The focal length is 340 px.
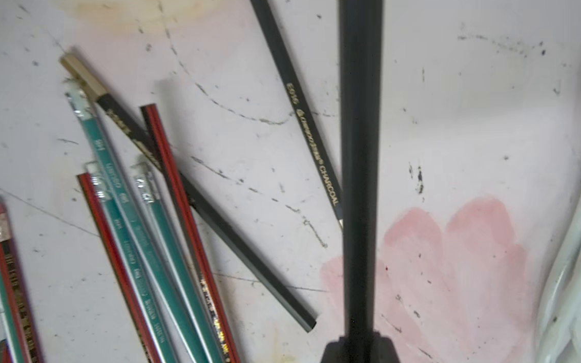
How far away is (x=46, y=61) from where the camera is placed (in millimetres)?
196

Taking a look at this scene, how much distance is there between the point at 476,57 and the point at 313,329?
15.6 cm

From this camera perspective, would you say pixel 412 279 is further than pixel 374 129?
Yes

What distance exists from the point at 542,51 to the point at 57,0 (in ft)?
0.752

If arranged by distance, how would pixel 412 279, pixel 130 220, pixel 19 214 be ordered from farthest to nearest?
pixel 19 214 → pixel 130 220 → pixel 412 279

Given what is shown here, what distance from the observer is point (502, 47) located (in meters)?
0.135

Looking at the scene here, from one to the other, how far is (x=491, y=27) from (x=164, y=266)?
20.0 centimetres

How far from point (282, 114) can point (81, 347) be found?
184 millimetres

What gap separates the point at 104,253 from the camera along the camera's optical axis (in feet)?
0.713

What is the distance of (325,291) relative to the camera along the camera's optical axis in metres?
0.188

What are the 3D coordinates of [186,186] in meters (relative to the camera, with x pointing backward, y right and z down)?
(-0.189, -0.051, 0.002)

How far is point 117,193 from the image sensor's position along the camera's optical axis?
197 mm

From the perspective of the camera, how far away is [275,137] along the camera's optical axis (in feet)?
0.572

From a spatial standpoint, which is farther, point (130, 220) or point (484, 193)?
point (130, 220)

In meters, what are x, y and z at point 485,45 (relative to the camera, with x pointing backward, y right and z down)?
(-0.137, 0.087, -0.056)

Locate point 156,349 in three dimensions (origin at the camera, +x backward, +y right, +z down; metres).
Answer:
(-0.216, -0.072, 0.088)

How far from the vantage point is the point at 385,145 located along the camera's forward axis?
16.0cm

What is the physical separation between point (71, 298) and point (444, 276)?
0.213 meters

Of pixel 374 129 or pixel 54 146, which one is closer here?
pixel 374 129

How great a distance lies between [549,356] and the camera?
13.2 cm

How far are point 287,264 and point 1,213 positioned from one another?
16.0cm

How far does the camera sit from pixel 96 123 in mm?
193

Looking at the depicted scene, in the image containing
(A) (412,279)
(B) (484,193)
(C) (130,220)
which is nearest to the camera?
(B) (484,193)
